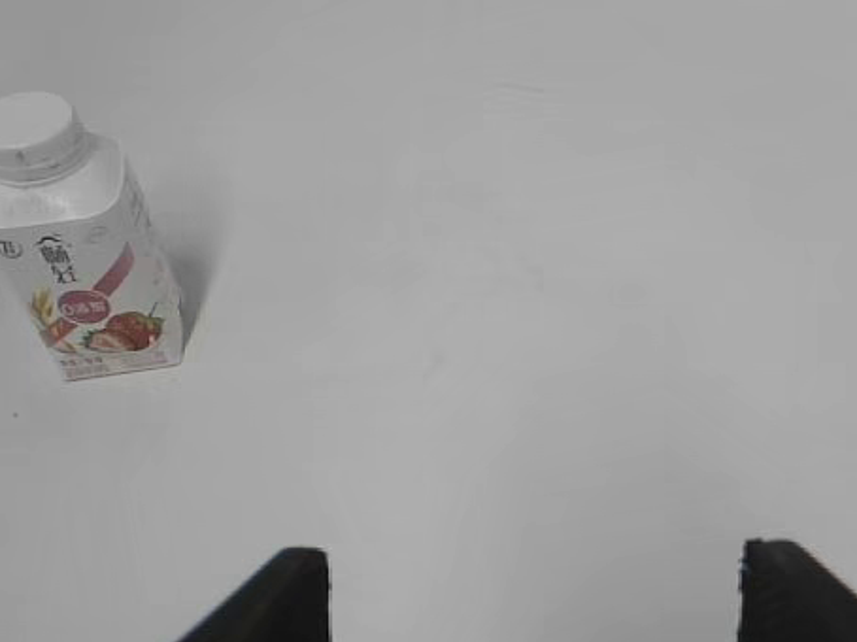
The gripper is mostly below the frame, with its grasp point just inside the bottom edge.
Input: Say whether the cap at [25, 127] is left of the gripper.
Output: yes
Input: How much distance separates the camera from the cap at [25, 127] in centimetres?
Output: 34.6 cm
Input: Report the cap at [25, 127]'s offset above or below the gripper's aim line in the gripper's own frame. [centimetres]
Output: up by 2.8 cm
